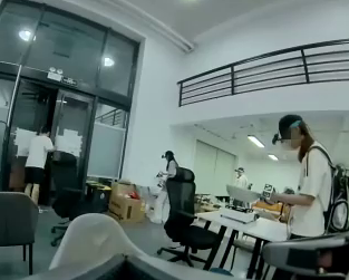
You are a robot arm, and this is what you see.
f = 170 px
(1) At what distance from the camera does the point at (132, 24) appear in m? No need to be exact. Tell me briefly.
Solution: The distance between the lens and the point at (132, 24) is 4.0 m.
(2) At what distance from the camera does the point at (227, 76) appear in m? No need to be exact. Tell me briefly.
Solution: The distance between the lens and the point at (227, 76) is 4.0 m.
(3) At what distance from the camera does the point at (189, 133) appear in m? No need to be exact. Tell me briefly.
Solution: The distance between the lens and the point at (189, 133) is 5.2 m.
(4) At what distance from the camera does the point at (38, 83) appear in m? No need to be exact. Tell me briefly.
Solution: The distance between the lens and the point at (38, 83) is 2.6 m.
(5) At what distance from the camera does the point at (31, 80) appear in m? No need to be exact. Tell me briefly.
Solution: The distance between the lens and the point at (31, 80) is 2.5 m.
